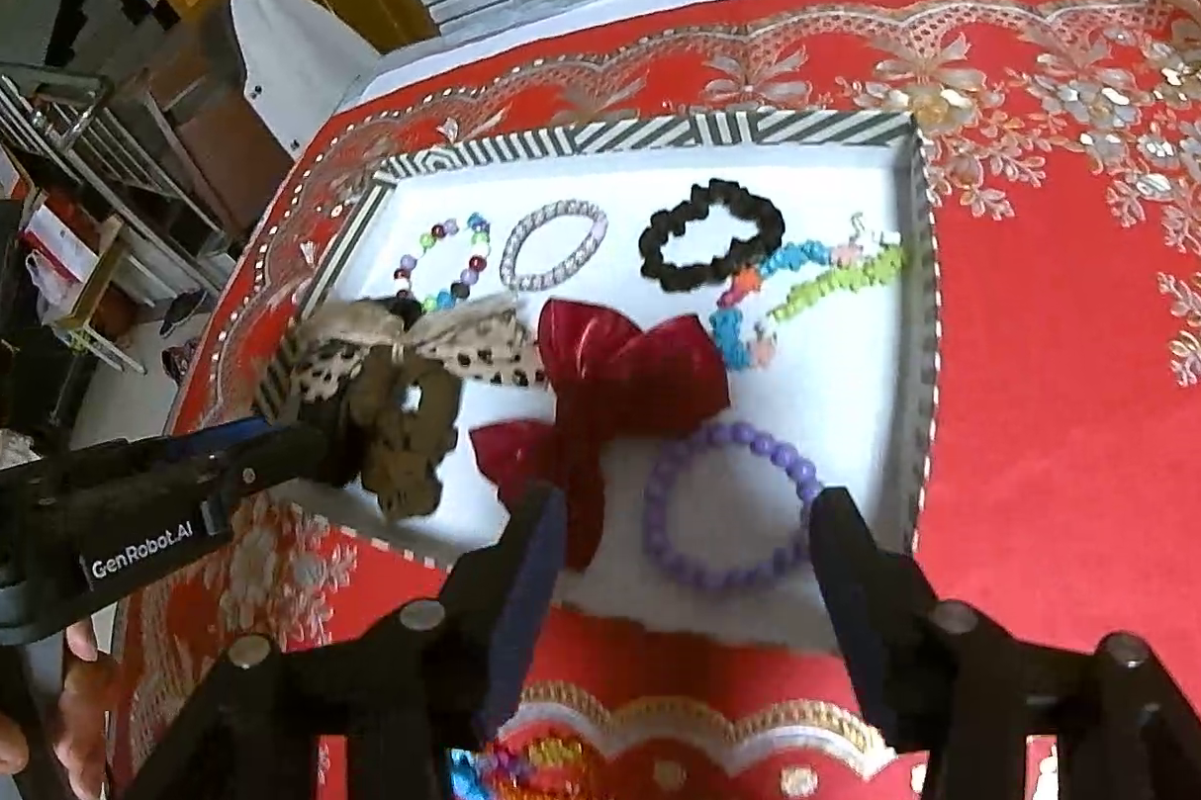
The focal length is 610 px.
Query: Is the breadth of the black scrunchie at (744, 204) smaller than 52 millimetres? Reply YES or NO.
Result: NO.
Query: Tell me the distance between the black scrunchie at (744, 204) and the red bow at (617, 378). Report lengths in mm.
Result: Roughly 106 millimetres in a straight line.
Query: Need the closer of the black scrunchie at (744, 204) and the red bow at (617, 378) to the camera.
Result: That would be the red bow.
